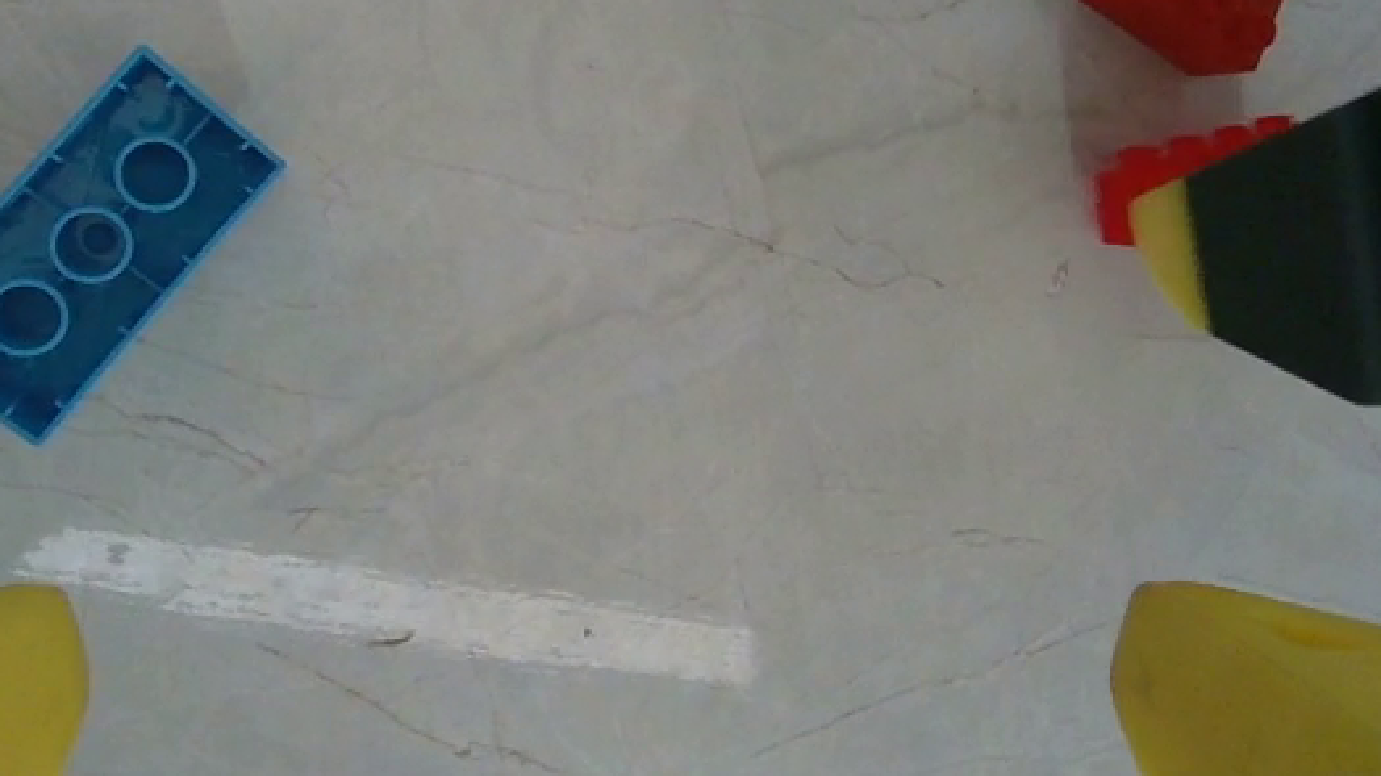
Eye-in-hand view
**If a robot correctly reported which side of the blue lego at (82,243) the white tape strip at (398,598) is on, what did it report, left or right?**
right

**If you stood in front of the camera facing into its lens, which hand would be on the side of the white tape strip at (398,598): right or left?**
right

**If only the right half of the picture were kept, would the blue lego at (82,243) be cropped out?**
yes

